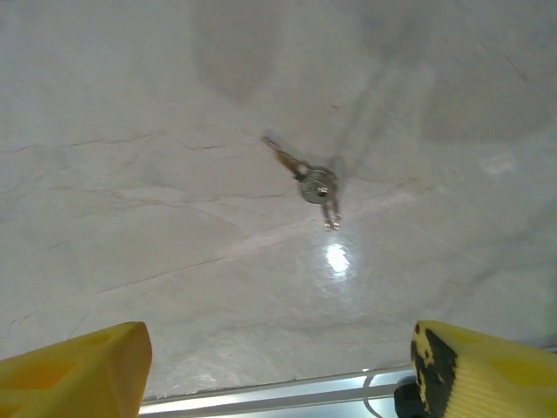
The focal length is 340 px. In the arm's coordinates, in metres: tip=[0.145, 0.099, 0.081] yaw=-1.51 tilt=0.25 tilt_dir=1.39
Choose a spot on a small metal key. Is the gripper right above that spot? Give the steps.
Small metal key: at (318, 182)
Going straight down, the gripper lands at: (316, 225)
Gap right in the image ≈ 0.000 m
Gap up in the image ≈ 0.021 m
Image right, in the arm's axes = (cos(yaw), sin(yaw)) = (cos(-1.51), sin(-1.51)) = (0.061, -0.998)
Image up, in the arm's axes = (-sin(yaw), cos(yaw)) = (0.998, 0.061)
Move = gap right × image right + gap up × image up = 0.000 × (0.061, -0.998) + 0.021 × (0.998, 0.061) = (0.021, 0.001) m
Goal = tip + move = (0.145, 0.099) + (0.021, 0.001) = (0.166, 0.100) m
Distance to move = √(0.021² + 0.001²) = 0.021 m
Lined up (within 0.02 m)? 0.021 ≥ 0.02, so no
